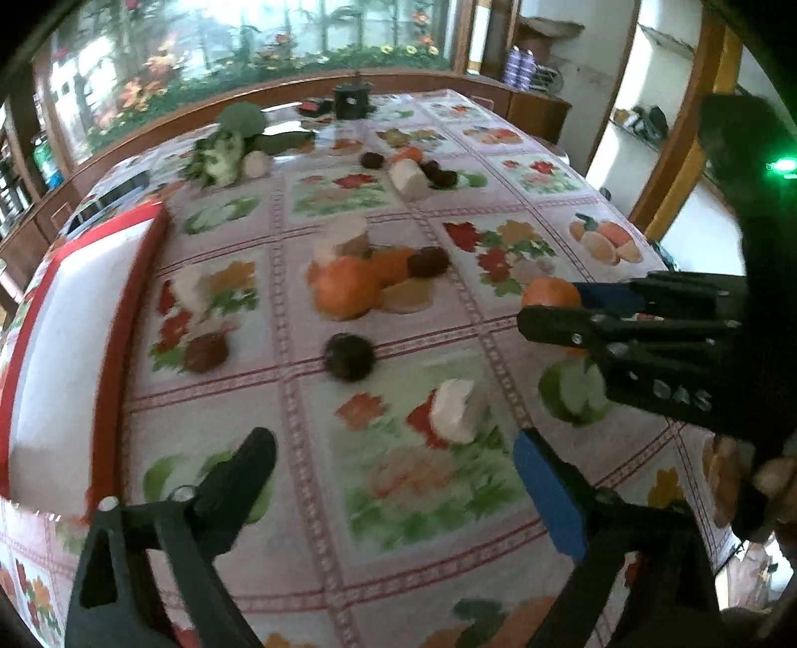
What's the range from the camera to the small dark fruit at (x=349, y=358)?
Options: 0.108 metres | 0.152 metres

0.152 metres

Tell me if the white chunk at (x=461, y=401) would slide into a 0.05 metres opening without touching the sides.
Options: Yes | No

Yes

What gripper opening do I need for the small dark fruit at (x=349, y=358)?
Options: 0.012 metres | 0.026 metres | 0.058 metres

0.026 metres

